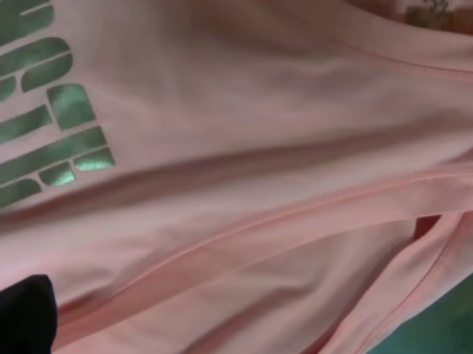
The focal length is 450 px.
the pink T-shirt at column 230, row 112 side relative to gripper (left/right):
left
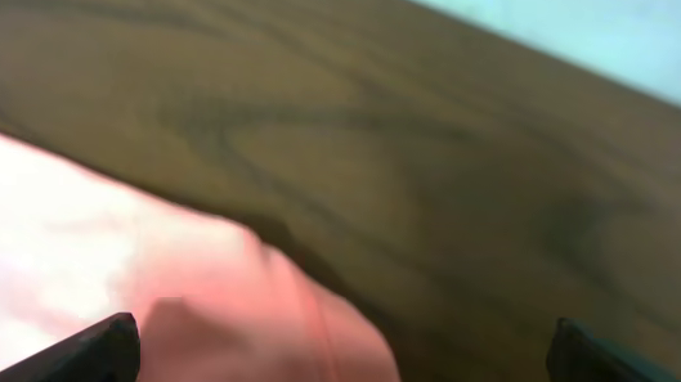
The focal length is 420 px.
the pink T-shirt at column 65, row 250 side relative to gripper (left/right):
left
